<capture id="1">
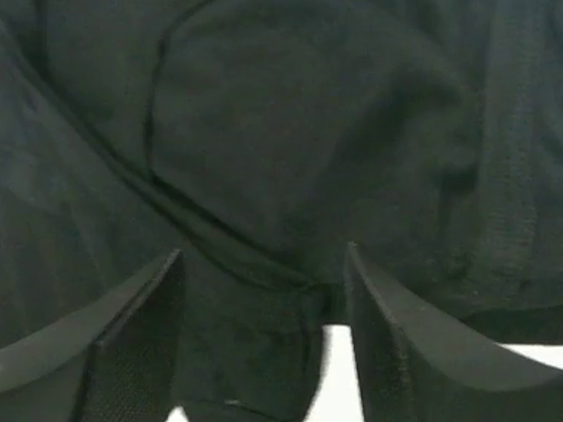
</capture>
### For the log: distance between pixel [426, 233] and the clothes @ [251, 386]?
8.8 centimeters

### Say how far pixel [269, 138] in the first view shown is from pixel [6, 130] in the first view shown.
14.1 centimeters

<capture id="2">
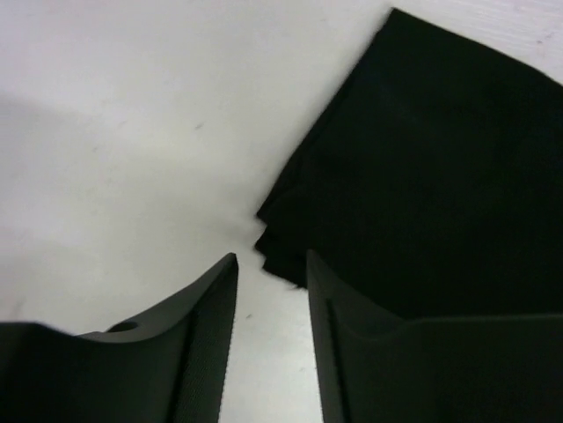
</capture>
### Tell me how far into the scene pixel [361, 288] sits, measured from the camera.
23.3 centimeters

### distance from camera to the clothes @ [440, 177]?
22.1 centimeters

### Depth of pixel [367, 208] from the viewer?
22.7 centimeters

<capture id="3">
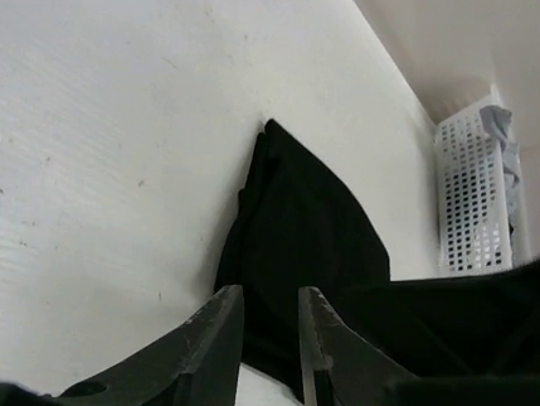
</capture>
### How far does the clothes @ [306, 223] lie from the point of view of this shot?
40.0 centimeters

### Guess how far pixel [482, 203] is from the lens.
70.2 centimeters

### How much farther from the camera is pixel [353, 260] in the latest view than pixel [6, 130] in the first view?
18.1 centimeters

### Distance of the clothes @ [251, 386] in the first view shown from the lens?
22.0 centimeters

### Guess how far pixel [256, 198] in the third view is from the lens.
34.5 centimeters

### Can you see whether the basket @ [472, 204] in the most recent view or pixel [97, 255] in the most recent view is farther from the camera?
the basket @ [472, 204] in the most recent view

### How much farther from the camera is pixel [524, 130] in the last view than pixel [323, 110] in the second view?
64.0 centimeters

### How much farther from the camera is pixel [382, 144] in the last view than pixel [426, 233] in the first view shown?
42.4 centimeters

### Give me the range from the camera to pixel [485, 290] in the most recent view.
20.6 centimeters

